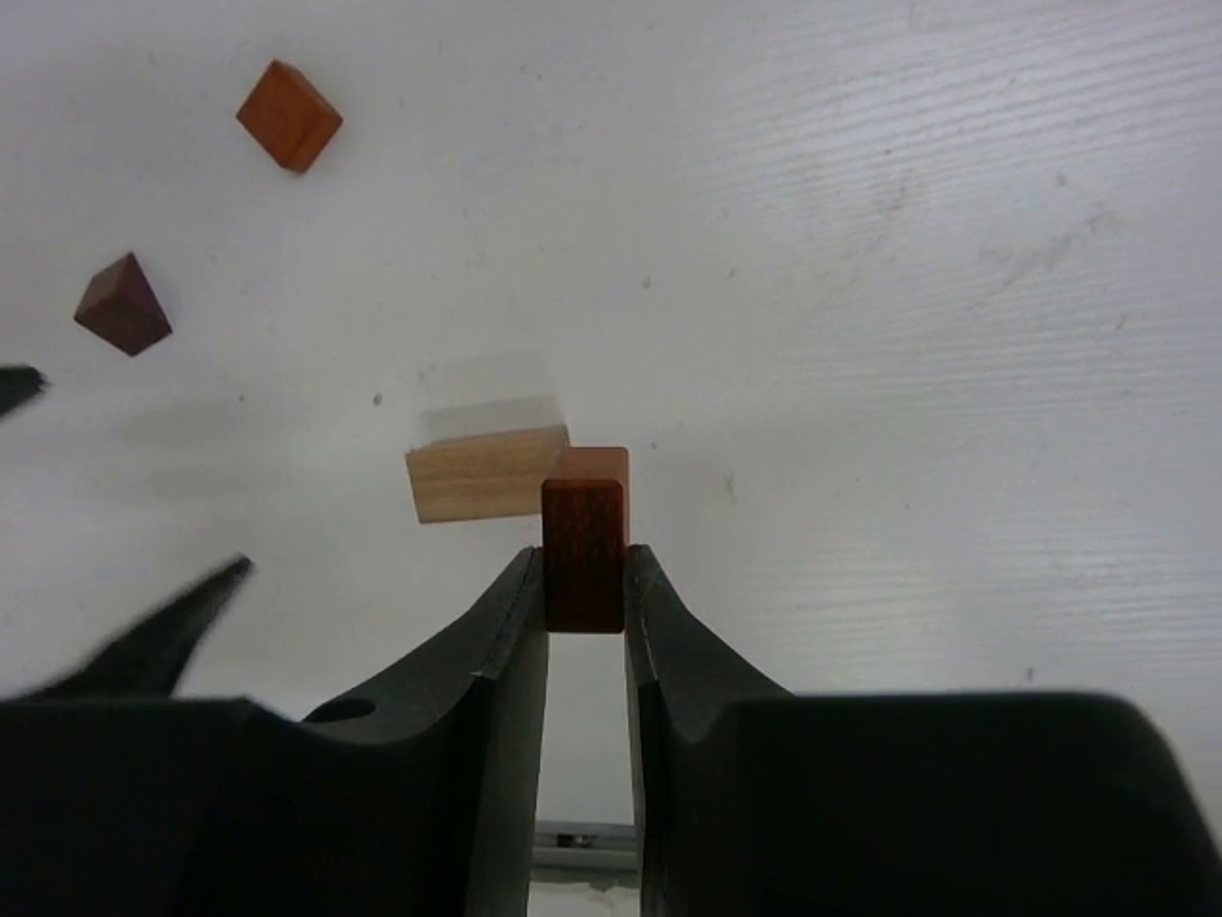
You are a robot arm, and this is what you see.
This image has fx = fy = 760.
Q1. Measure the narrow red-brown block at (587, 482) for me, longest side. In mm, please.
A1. around 36 mm

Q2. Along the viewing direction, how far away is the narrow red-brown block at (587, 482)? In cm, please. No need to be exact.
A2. It's roughly 13 cm from the lens.

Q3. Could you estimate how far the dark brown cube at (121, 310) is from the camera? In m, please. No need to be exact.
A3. Estimated at 0.34 m.

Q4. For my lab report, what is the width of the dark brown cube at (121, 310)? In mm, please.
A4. It's about 33 mm across.

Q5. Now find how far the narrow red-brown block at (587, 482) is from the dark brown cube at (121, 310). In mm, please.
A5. Close to 305 mm.

